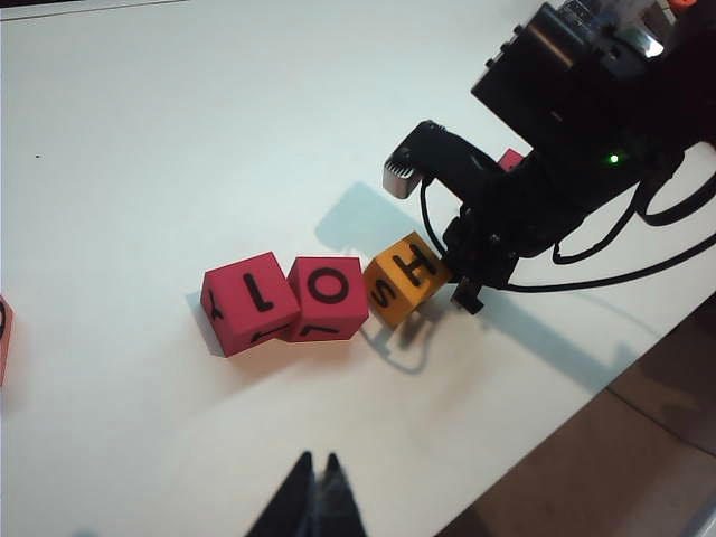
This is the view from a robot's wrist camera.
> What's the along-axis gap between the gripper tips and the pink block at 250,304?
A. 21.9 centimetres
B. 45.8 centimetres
A.
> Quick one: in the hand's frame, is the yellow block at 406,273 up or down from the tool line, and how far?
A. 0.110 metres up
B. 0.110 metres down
B.
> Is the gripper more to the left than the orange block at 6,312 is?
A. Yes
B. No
B.
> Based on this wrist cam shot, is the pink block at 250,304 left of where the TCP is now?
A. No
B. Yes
B.
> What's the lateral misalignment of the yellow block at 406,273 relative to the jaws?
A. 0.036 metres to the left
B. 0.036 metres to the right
B.
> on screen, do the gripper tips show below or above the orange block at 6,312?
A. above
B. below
B.
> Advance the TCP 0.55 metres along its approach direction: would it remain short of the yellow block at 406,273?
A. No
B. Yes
A.
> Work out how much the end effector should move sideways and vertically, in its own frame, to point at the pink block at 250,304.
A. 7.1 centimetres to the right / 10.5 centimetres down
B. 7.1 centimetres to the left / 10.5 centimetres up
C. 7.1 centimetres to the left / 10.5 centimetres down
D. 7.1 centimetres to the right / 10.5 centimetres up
C.
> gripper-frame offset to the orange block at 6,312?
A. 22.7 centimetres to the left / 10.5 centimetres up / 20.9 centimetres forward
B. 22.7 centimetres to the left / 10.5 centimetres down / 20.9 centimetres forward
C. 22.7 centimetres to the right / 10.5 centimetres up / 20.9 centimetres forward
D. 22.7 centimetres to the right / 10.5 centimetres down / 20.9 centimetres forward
B.
